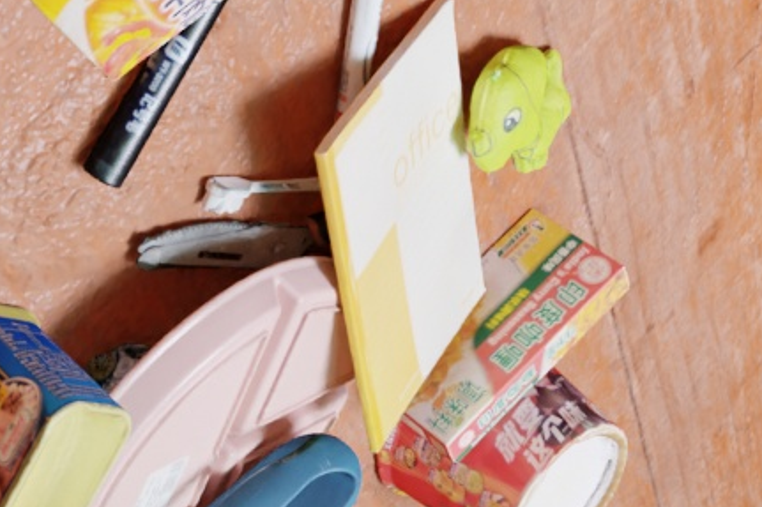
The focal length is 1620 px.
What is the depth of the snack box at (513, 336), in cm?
98.2
